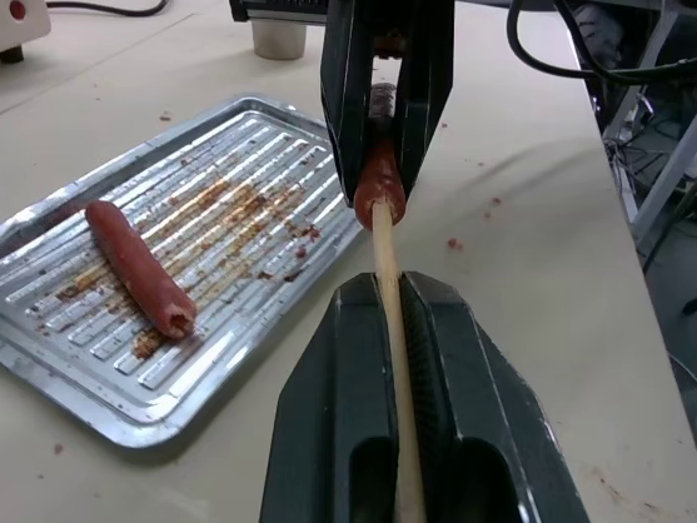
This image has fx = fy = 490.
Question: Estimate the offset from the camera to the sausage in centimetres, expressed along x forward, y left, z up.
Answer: (19.4, 6.9, -1.6)

